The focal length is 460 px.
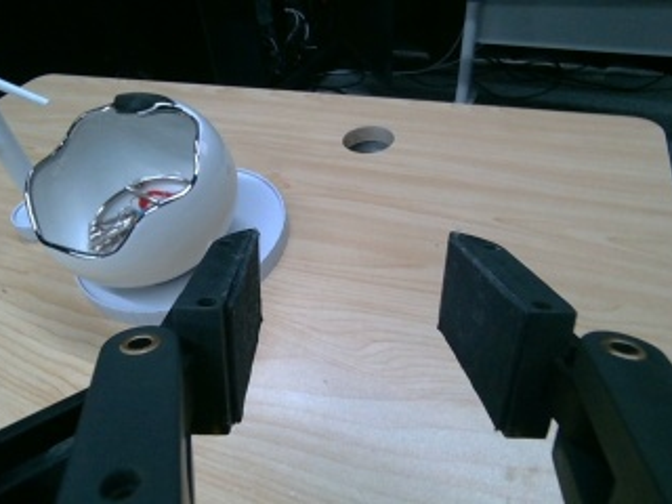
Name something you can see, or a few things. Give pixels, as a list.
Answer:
- bowl (131, 211)

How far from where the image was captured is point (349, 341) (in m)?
0.284

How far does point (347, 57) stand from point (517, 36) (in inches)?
30.34

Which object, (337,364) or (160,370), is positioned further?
(337,364)

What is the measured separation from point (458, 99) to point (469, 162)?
4.546 ft

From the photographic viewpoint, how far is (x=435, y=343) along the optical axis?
278 millimetres

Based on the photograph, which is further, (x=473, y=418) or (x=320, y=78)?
(x=320, y=78)

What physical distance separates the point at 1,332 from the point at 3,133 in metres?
0.153

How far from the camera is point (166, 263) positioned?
0.276m

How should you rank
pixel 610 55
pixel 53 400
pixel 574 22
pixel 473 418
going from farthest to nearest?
pixel 610 55 → pixel 574 22 → pixel 53 400 → pixel 473 418

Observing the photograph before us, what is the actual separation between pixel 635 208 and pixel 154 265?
0.342 metres

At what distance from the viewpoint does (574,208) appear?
352 mm

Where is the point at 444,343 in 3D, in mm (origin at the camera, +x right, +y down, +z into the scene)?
(65, 55, 278)

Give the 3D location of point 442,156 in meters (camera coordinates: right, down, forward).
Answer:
(0.095, -0.086, 0.416)

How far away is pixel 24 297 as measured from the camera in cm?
33.7

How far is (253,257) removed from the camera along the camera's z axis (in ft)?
0.315

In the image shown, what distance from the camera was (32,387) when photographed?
0.280 m

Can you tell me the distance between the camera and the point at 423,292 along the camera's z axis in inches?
12.09
